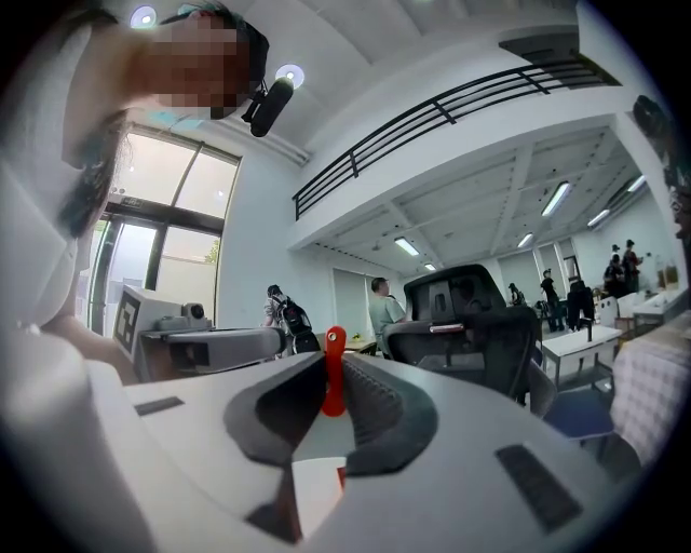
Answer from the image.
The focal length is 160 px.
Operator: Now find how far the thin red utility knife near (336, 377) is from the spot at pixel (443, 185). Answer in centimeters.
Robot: 259.3
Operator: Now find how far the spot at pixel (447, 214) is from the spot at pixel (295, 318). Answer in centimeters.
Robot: 284.1
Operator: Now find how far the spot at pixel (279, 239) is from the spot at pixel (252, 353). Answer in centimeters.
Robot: 295.1
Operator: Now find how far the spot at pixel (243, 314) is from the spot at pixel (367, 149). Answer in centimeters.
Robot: 306.1
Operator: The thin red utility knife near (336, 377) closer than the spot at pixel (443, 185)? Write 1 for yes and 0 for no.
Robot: 1
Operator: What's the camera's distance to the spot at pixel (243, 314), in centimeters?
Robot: 219.1
